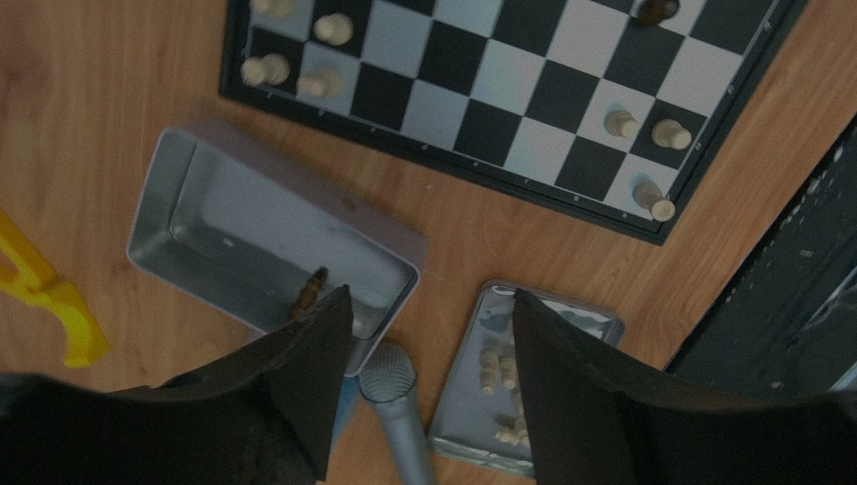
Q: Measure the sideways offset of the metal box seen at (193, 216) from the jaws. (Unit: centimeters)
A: left: 19.3
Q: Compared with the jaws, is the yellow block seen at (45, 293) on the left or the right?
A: left
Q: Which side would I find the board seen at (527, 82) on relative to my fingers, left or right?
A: right
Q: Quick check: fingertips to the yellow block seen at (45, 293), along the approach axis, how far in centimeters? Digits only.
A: 11.7
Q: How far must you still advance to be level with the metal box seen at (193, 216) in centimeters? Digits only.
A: 15.6
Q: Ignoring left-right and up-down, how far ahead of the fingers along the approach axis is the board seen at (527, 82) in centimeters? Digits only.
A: 16.5
